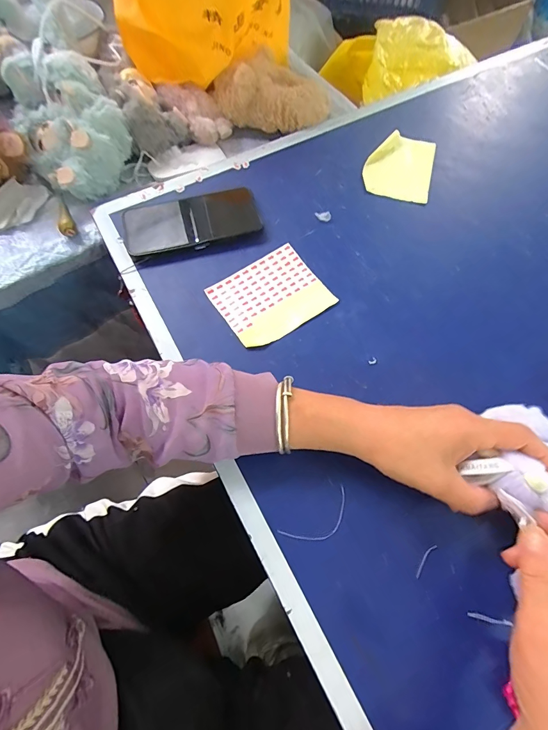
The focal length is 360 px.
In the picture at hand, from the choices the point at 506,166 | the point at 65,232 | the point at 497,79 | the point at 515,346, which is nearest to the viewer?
the point at 515,346

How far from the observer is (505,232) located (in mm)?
466

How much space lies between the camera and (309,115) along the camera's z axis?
0.519m

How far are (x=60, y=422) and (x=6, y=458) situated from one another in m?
0.038

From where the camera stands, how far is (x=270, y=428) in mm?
301

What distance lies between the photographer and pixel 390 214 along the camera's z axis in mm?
476

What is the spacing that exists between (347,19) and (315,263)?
1178 mm

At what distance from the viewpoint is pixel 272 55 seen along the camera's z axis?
1.766 ft

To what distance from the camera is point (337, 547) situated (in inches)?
12.38

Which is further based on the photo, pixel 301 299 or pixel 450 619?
pixel 301 299

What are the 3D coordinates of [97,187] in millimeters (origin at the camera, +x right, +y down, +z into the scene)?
(-238, -240, 482)

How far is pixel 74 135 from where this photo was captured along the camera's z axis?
444 mm

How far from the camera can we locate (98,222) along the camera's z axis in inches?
17.81

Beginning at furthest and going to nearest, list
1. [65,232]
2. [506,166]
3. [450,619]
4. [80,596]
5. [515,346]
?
1. [506,166]
2. [65,232]
3. [515,346]
4. [80,596]
5. [450,619]

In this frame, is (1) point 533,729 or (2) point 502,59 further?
(2) point 502,59

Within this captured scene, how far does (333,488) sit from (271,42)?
65.1 cm

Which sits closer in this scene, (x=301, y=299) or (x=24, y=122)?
(x=301, y=299)

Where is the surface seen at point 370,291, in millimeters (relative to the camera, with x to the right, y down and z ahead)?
(115, -88, 426)

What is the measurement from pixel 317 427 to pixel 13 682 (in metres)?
0.244

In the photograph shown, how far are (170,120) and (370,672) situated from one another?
676 millimetres

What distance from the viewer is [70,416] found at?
262 mm

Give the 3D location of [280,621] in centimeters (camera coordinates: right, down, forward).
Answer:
(1.4, 53.3, 74.0)

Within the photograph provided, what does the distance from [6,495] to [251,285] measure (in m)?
0.300
